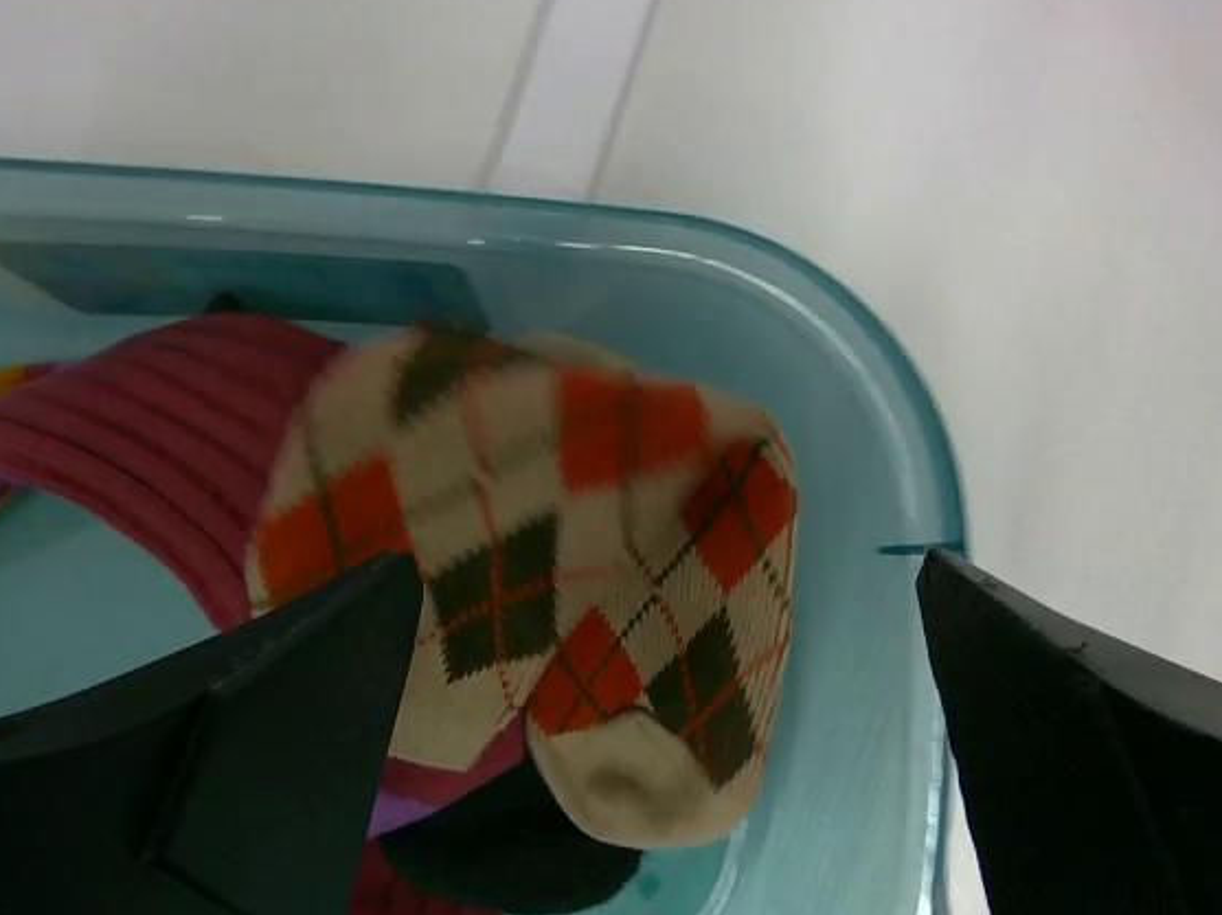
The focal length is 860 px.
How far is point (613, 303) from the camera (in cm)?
22.1
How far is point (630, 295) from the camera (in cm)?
21.7
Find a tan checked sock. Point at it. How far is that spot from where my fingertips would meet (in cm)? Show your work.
Where the fingertips would meet: pixel (659, 572), depth ≈ 14.9 cm
Tan checked sock: pixel (670, 483), depth ≈ 21.0 cm
Forward = object depth − fingertip depth = 21.0 − 14.9 = 6.1 cm
Right of the fingertips ≈ 0.3 cm
Down from the fingertips ≈ -1.4 cm
Distance = √(forward² + right² + down²) = √(6.1² + 0.3² + (-1.4)²) = 6.3 cm
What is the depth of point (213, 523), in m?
0.20
